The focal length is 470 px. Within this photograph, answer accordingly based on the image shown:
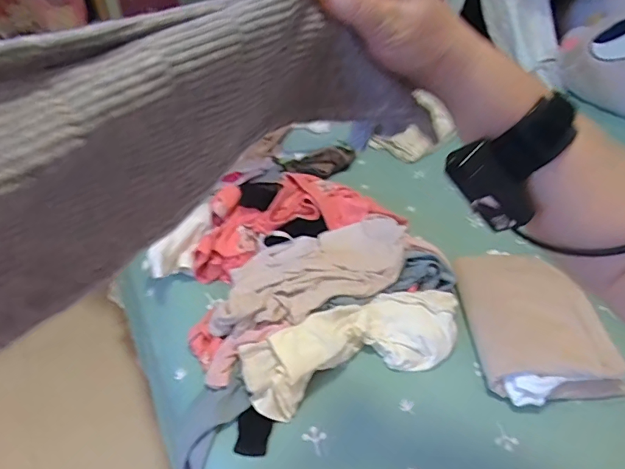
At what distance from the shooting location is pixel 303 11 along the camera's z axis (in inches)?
11.19

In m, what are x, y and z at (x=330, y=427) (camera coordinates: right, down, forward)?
(0.026, 0.279, 0.671)

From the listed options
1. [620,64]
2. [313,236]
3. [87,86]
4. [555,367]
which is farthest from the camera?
[620,64]

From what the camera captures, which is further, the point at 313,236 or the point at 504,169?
the point at 313,236

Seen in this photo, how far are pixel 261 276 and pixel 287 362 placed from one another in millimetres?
173

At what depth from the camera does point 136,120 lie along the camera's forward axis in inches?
7.83

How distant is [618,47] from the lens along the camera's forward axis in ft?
4.007

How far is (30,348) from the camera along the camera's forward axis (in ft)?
4.093

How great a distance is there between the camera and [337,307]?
74.0 centimetres

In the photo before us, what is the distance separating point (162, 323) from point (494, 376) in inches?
22.10

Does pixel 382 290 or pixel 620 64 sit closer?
pixel 382 290

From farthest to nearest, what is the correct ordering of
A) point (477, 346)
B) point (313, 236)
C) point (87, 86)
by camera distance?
point (313, 236) > point (477, 346) > point (87, 86)

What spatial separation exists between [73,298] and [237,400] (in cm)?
51.2

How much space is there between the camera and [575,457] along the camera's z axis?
658mm

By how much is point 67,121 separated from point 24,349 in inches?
51.93

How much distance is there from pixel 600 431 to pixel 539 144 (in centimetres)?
57.3

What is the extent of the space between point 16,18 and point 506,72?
2.108 metres

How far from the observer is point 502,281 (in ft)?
2.600

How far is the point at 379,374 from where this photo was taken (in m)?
0.739

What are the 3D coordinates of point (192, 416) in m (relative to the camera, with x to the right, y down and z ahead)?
(-0.183, 0.277, 0.706)

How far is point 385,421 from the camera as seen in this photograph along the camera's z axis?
0.683 meters

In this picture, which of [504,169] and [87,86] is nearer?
[87,86]

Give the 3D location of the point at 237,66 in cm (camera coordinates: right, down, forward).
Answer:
(-3.8, -8.5, 24.2)
